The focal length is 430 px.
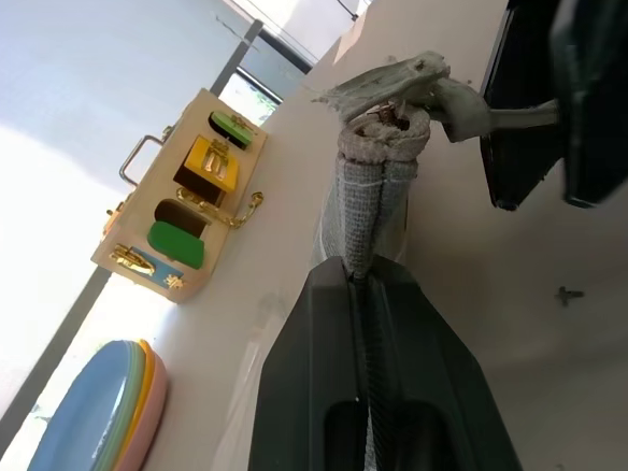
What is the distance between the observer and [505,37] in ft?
0.395

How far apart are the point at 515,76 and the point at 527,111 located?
0.028 metres

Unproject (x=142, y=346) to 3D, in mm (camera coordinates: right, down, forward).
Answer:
(-173, 113, 424)

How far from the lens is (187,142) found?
0.593 meters

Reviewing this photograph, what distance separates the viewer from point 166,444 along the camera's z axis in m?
0.369

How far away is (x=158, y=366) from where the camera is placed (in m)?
0.402

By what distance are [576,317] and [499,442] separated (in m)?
0.094

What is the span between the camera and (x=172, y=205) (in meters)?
0.549

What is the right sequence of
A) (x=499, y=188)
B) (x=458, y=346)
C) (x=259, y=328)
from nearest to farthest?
1. (x=458, y=346)
2. (x=499, y=188)
3. (x=259, y=328)

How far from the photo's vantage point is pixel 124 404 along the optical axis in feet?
1.176

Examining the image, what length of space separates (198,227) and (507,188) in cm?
49.3

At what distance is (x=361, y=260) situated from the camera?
0.081m

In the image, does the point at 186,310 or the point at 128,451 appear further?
the point at 186,310

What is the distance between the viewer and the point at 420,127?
0.075 meters

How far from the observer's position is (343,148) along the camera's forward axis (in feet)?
0.237

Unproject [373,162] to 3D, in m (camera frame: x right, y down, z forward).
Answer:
(0.010, -0.012, 0.071)

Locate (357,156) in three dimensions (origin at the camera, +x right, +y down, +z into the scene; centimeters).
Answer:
(0.7, -1.3, 7.1)

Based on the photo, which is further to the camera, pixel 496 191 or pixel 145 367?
pixel 145 367

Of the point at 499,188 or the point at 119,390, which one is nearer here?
the point at 499,188

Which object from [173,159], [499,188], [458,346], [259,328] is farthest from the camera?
[173,159]

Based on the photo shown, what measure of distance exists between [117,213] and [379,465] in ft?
1.755

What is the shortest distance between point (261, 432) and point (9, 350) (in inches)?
33.05
